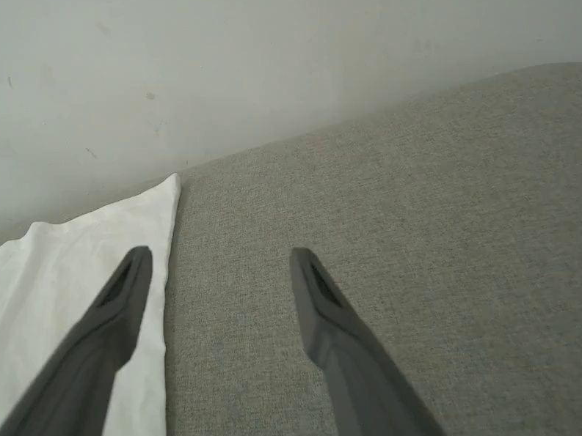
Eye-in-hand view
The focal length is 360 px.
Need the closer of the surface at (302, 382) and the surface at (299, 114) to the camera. The surface at (302, 382) is the nearer one.
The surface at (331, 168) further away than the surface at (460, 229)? yep
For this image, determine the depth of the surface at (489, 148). Approximately 29.3 centimeters.
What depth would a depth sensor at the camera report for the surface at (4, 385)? It's 22.9 centimeters away.
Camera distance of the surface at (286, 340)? The camera is 21.6 centimeters from the surface at (286, 340).
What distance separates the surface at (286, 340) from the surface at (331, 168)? 15.6 centimeters or so.
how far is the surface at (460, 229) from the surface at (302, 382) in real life The distance is about 13.5 centimeters.
